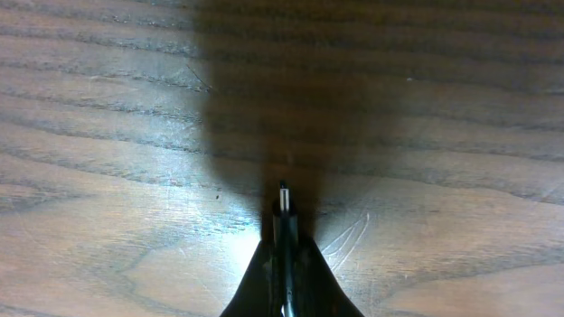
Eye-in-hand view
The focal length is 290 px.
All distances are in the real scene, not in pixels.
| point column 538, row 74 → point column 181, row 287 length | 5 in |
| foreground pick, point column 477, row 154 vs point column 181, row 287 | point column 477, row 154 |
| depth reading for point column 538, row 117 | 3 in |
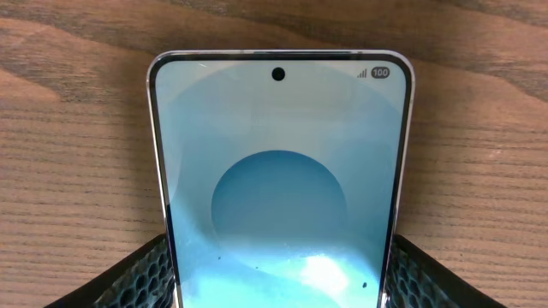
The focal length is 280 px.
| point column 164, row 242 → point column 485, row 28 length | 4 in |
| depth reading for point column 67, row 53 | 3 in |
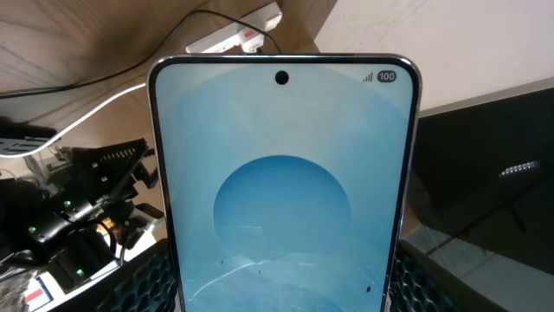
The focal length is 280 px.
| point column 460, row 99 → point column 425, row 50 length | 5 in |
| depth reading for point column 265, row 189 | 3 in |
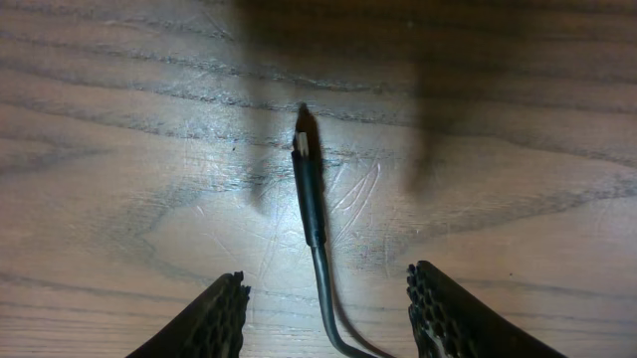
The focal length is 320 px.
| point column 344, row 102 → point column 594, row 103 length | 3 in |
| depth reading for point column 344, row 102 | 4 in |
